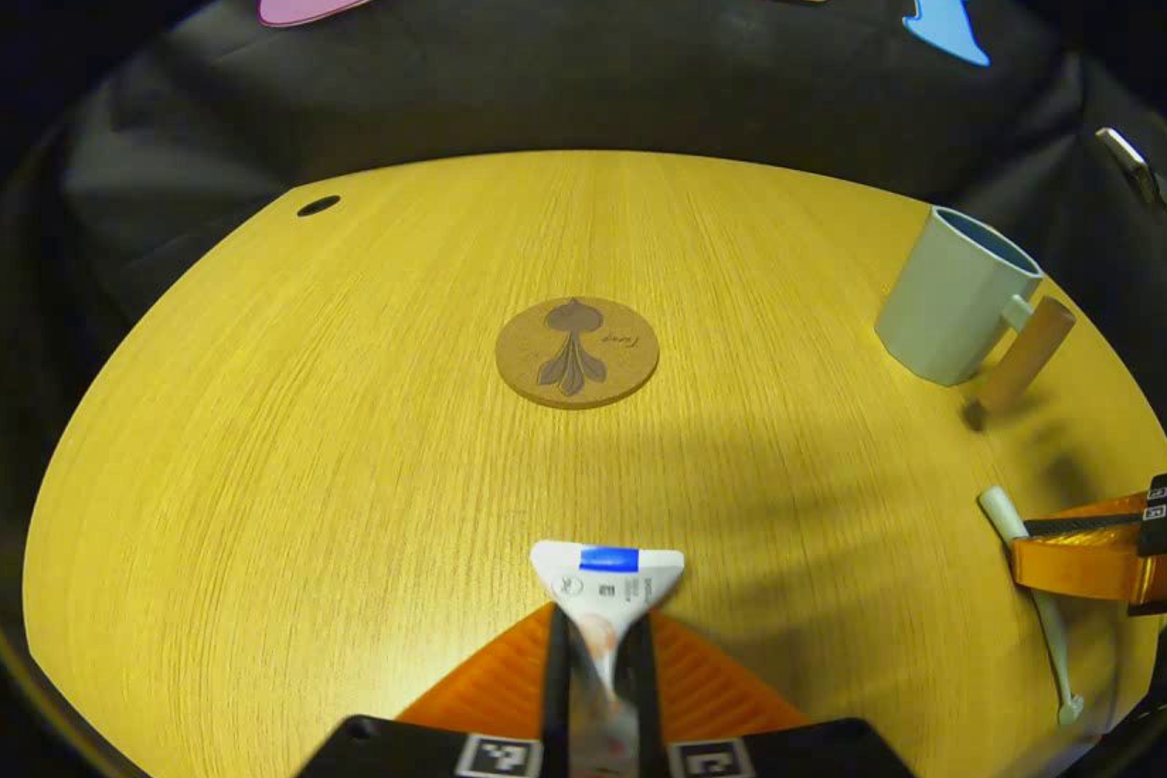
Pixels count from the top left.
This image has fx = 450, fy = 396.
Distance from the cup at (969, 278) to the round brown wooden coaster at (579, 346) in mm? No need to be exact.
207
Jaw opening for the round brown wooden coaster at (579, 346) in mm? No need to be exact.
80
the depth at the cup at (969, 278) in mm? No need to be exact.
156
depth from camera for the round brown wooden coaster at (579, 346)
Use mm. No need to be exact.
223
